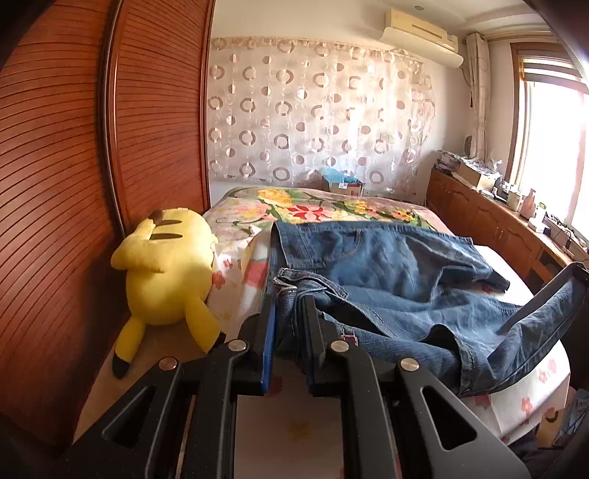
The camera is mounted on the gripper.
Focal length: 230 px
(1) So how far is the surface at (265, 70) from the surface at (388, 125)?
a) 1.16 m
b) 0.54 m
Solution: a) 1.16 m
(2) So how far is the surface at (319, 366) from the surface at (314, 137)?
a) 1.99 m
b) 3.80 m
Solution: a) 1.99 m
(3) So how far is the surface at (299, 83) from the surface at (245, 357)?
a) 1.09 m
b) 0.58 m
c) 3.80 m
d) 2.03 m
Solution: d) 2.03 m
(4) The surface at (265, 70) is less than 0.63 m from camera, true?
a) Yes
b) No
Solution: b) No
